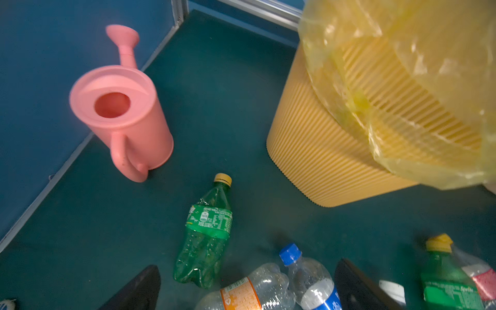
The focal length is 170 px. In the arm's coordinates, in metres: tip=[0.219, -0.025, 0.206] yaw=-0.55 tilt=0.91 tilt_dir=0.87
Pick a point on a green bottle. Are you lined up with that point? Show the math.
Green bottle: pixel (209, 221)
Going straight down, the gripper lands at: (220, 260)
Offset right in the image ≈ -0.018 m
Offset up in the image ≈ 0.047 m
Image right, in the arm's axes = (cos(yaw), sin(yaw)) = (cos(-0.55), sin(-0.55)) = (0.853, -0.523)
Image up, in the arm's axes = (-sin(yaw), cos(yaw)) = (0.523, 0.853)
Move = offset right * image right + offset up * image up = -0.018 * (0.853, -0.523) + 0.047 * (0.523, 0.853) = (0.009, 0.050) m
Goal = tip + move = (0.219, -0.025) + (0.009, 0.050) = (0.228, 0.025) m
Distance to move = sqrt(0.009^2 + 0.050^2) = 0.051 m
Lined up (within 0.02 m)? 0.051 >= 0.02, so no
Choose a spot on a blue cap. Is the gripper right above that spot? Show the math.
Blue cap: pixel (290, 253)
Going straight down, the gripper lands at: (220, 260)
Offset right in the image ≈ 0.099 m
Offset up in the image ≈ 0.007 m
Image right, in the arm's axes = (cos(yaw), sin(yaw)) = (cos(-0.55), sin(-0.55)) = (0.853, -0.523)
Image up, in the arm's axes = (-sin(yaw), cos(yaw)) = (0.523, 0.853)
Move = offset right * image right + offset up * image up = 0.099 * (0.853, -0.523) + 0.007 * (0.523, 0.853) = (0.088, -0.046) m
Goal = tip + move = (0.219, -0.025) + (0.088, -0.046) = (0.307, -0.071) m
Distance to move = sqrt(0.088^2 + (-0.046)^2) = 0.099 m
Lined up (within 0.02 m)? 0.099 >= 0.02, so no
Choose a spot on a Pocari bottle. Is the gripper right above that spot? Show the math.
Pocari bottle: pixel (312, 286)
Going straight down, the gripper lands at: (220, 260)
Offset right in the image ≈ 0.120 m
Offset up in the image ≈ -0.031 m
Image right, in the arm's axes = (cos(yaw), sin(yaw)) = (cos(-0.55), sin(-0.55)) = (0.853, -0.523)
Image up, in the arm's axes = (-sin(yaw), cos(yaw)) = (0.523, 0.853)
Move = offset right * image right + offset up * image up = 0.120 * (0.853, -0.523) + (-0.031) * (0.523, 0.853) = (0.086, -0.089) m
Goal = tip + move = (0.219, -0.025) + (0.086, -0.089) = (0.305, -0.114) m
Distance to move = sqrt(0.086^2 + (-0.089)^2) = 0.124 m
Lined up (within 0.02 m)? 0.124 >= 0.02, so no
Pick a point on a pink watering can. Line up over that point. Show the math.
Pink watering can: pixel (114, 99)
Going straight down, the gripper lands at: (220, 260)
Offset right in the image ≈ -0.149 m
Offset up in the image ≈ 0.177 m
Image right, in the arm's axes = (cos(yaw), sin(yaw)) = (cos(-0.55), sin(-0.55)) = (0.853, -0.523)
Image up, in the arm's axes = (-sin(yaw), cos(yaw)) = (0.523, 0.853)
Move = offset right * image right + offset up * image up = -0.149 * (0.853, -0.523) + 0.177 * (0.523, 0.853) = (-0.035, 0.229) m
Goal = tip + move = (0.219, -0.025) + (-0.035, 0.229) = (0.184, 0.204) m
Distance to move = sqrt((-0.035)^2 + 0.229^2) = 0.232 m
Lined up before moving (within 0.02 m)? 0.232 >= 0.02, so no
